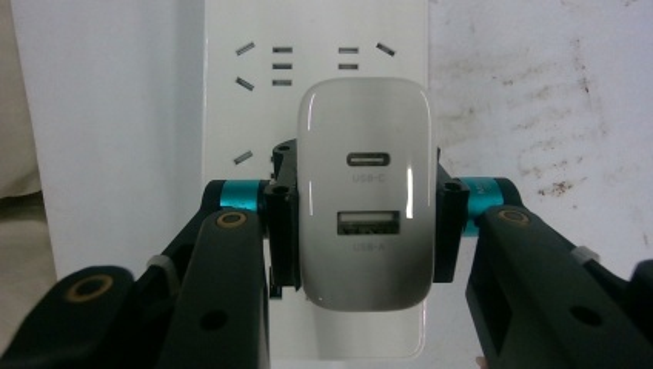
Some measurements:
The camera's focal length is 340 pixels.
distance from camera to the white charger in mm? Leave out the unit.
85

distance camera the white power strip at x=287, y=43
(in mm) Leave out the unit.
127

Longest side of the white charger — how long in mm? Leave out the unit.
60

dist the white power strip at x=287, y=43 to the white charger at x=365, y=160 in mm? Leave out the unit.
69

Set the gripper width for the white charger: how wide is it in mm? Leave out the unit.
34

